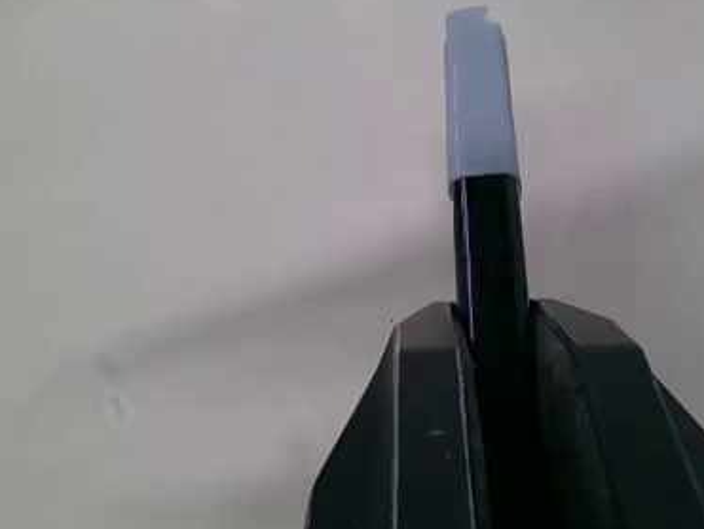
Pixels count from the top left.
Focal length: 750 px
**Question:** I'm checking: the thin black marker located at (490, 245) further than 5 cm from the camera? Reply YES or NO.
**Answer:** YES

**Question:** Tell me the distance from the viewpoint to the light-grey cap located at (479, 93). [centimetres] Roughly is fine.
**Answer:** The depth is 10 cm.

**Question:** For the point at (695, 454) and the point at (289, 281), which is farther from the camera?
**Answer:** The point at (289, 281) is further away.

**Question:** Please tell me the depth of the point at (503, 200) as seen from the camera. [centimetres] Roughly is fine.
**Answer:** Around 10 cm.

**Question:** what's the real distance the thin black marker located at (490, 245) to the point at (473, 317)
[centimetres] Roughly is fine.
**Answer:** Somewhere around 1 cm.

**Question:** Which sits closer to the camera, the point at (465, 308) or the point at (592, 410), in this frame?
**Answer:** The nearer one is the point at (592, 410).

